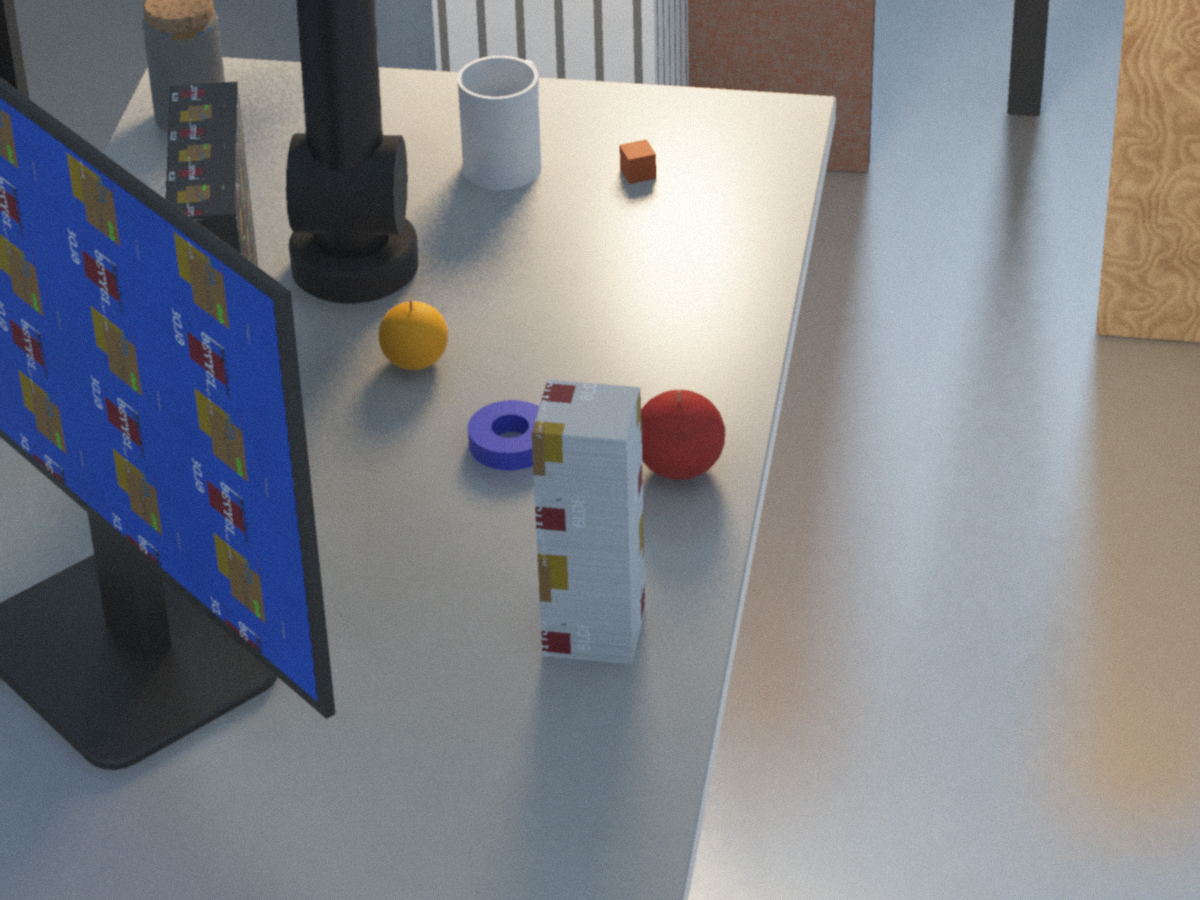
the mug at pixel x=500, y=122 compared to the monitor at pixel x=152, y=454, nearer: monitor
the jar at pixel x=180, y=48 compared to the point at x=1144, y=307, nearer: jar at pixel x=180, y=48
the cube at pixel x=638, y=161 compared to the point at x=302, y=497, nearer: point at x=302, y=497
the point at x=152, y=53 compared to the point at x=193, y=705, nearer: point at x=193, y=705
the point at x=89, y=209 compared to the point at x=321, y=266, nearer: point at x=89, y=209
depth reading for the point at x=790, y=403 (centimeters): 422
